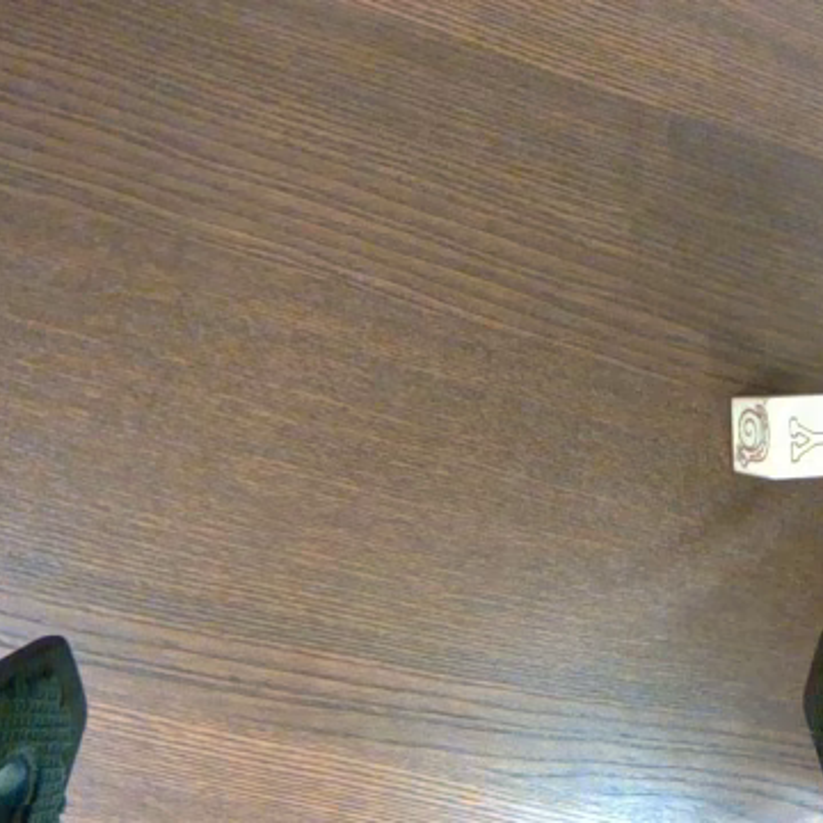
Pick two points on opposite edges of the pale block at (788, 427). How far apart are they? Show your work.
Physical size: about 3.0 cm
Opposite edges: (788, 395), (790, 478)
Size in pixels = sqrt((790 - 788)^2 + (478 - 395)^2) = 83 px
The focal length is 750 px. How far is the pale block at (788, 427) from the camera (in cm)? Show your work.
Distance = focal length * physical size / size in pixels = 750 * 3.0 / 83 = 27.1 cm
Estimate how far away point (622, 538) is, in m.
0.298
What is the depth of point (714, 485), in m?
0.302
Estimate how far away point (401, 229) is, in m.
0.286
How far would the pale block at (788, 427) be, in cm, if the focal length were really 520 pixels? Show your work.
Distance = focal length * physical size / size in pixels = 520 * 3.0 / 83 = 18.8 cm
